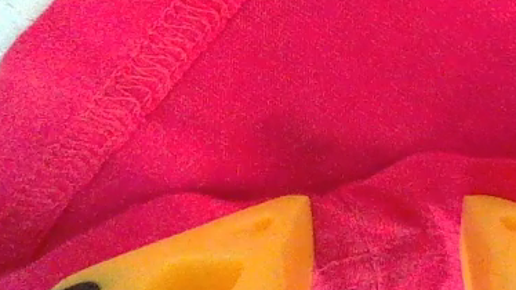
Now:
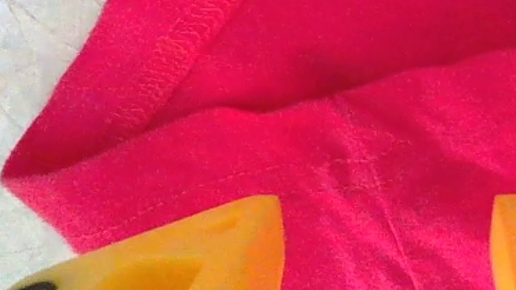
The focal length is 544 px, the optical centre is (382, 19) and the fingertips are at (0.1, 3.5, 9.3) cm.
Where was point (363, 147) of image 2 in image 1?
[367, 241]
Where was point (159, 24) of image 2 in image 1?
[81, 85]
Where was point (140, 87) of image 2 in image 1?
[54, 162]
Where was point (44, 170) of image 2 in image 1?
out of view
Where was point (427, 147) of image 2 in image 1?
[437, 240]
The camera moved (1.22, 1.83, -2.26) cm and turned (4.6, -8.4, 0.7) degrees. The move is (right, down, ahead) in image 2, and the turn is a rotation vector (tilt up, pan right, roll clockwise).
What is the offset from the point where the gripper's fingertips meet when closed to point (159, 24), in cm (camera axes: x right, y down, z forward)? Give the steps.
Same point in image 1: (81, 85)
Lens distortion: small
Corrected for the turn = (81, 85) rotated by (-4.6, 8.4, -0.7) degrees = (176, 127)
Parallax in y = 127 - 24 = 103 px
Pixels from centre = 127 - 19 = 108 px
Depth = (focal length × move down - pixels from centre × move ahead) / parallax = (544 × 1.83 - 108 × (-2.26)) / 103 = (995.52 - (-244.08)) / 103 = 1239.6 / 103 = 12.0 cm
Right of the camera = (x - centre x) × depth / focal length = (159 - 382) × 12.0 / 544 = -4.9 cm
Down from the camera = (y - centre y) × depth / focal length = (24 - 19) × 12.0 / 544 = 0.1 cm
Offset = (right, down, depth) - fingertips = (-4.9, 0.1, 12.0) - (0.1, 3.5, 9.3) = (-5.0, -3.4, 2.7) cm
Would the fingertips close on that exact spot? no
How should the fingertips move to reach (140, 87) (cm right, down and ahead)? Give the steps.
Same point in image 1: (54, 162)
Lens distortion: small
Corrected for the turn = (54, 162) rotated by (-4.6, 8.4, -0.7) degrees = (150, 201)
Parallax in y = 201 - 87 = 114 px
Pixels from centre = 201 - 19 = 182 px
Depth = (focal length × move down - pixels from centre × move ahead) / parallax = (544 × 1.83 - 182 × (-2.26)) / 114 = (995.52 - (-411.32)) / 114 = 1406.84 / 114 = 12.3 cm
Right of the camera = (x - centre x) × depth / focal length = (140 - 382) × 12.3 / 544 = -5.5 cm
Down from the camera = (y - centre y) × depth / focal length = (87 - 19) × 12.3 / 544 = 1.5 cm
Offset = (right, down, depth) - fingertips = (-5.5, 1.5, 12.3) - (0.1, 3.5, 9.3) = (-5.6, -2.0, 3.0) cm
Would the fingertips close on that exact spot? no
